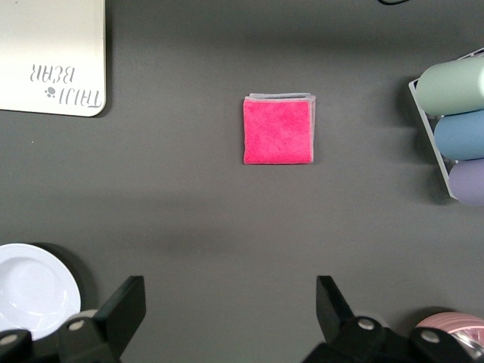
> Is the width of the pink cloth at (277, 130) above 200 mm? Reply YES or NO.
NO
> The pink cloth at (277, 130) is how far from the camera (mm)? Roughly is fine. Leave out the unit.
506
